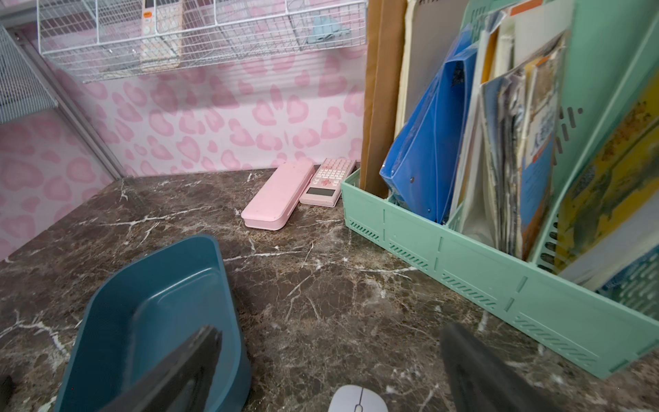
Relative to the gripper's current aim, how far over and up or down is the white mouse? Right 2 centimeters / down 17 centimeters
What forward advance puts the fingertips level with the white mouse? 6 centimeters
